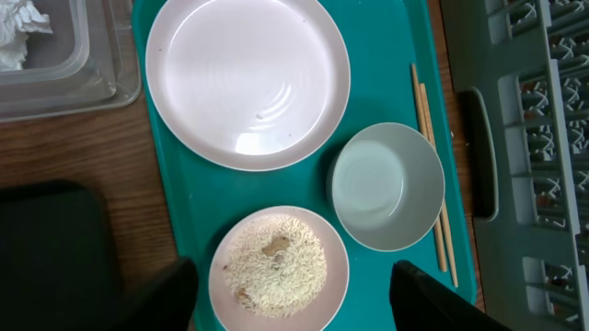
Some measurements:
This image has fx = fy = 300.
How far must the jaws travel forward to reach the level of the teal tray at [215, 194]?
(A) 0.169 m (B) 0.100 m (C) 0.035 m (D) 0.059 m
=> (A) 0.169 m
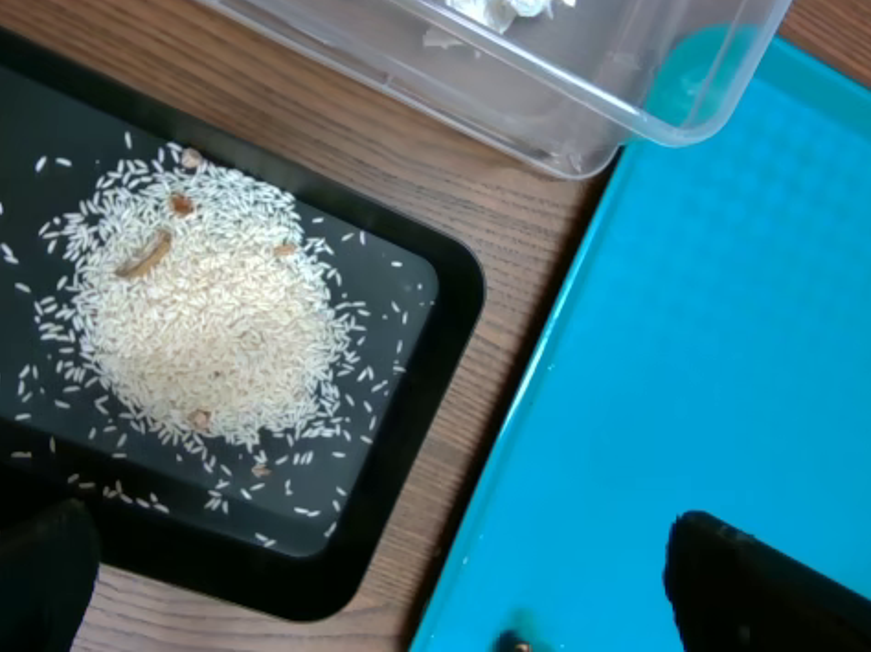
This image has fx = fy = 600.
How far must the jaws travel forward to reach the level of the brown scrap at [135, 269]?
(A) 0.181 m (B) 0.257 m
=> (A) 0.181 m
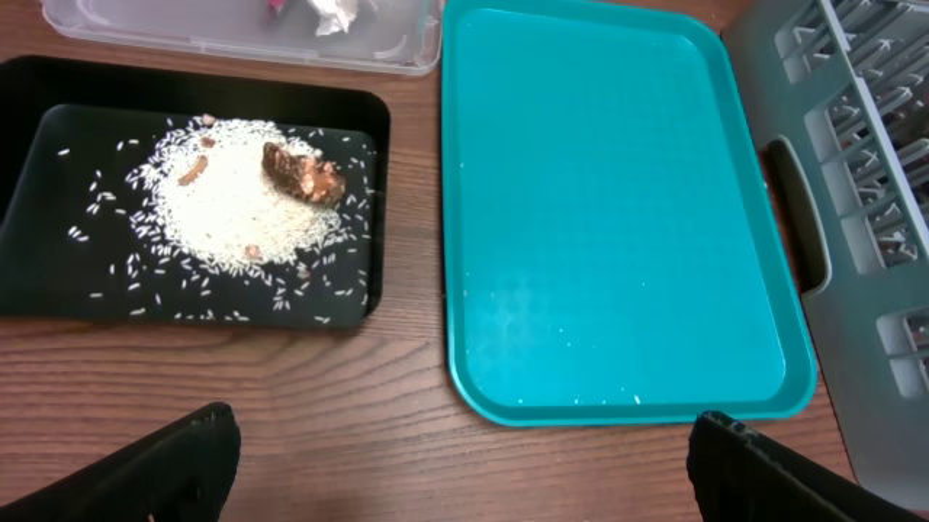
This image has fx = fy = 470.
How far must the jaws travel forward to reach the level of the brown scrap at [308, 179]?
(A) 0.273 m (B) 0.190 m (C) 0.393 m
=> (A) 0.273 m
